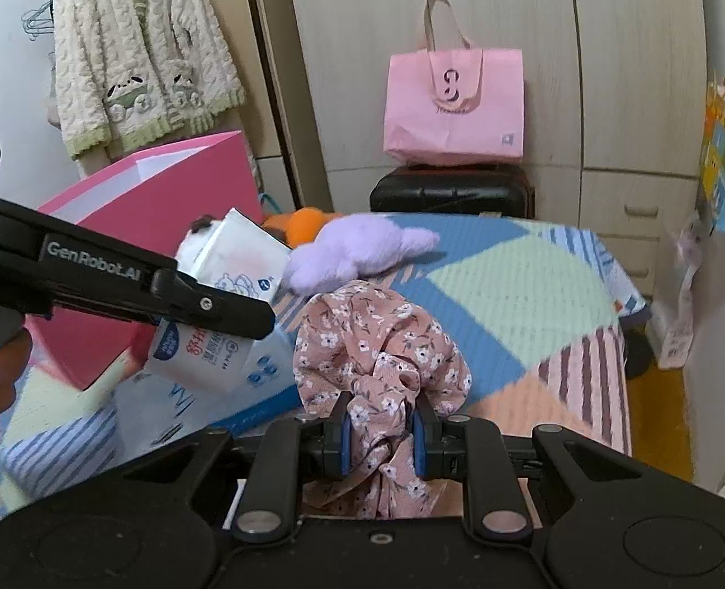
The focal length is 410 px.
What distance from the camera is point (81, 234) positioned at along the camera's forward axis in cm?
10.5

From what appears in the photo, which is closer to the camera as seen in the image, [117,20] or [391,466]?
[391,466]

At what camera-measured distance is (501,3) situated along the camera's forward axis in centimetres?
75.7

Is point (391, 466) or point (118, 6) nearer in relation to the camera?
point (391, 466)

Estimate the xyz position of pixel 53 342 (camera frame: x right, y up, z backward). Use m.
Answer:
(-0.222, -0.032, -0.237)

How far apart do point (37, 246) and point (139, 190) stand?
0.231 m

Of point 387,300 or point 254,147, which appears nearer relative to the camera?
point 387,300

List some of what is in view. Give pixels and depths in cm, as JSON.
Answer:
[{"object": "black suitcase", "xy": [451, 191], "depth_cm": 85.7}, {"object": "pink bag", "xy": [454, 104], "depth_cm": 83.5}, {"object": "pink floral cloth", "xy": [382, 345], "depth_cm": 14.1}]

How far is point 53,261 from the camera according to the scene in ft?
0.327

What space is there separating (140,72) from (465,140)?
2.794 feet

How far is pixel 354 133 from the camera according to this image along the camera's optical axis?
3.515 feet

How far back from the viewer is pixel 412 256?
344 mm

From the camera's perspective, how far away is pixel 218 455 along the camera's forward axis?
0.253 ft

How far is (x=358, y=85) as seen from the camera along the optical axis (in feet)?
3.253

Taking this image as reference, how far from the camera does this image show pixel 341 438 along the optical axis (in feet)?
0.317

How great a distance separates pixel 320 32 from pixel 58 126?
1105 mm

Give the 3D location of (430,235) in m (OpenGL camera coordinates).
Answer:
(0.052, 0.046, -0.319)

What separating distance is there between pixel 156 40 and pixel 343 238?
1.050 meters
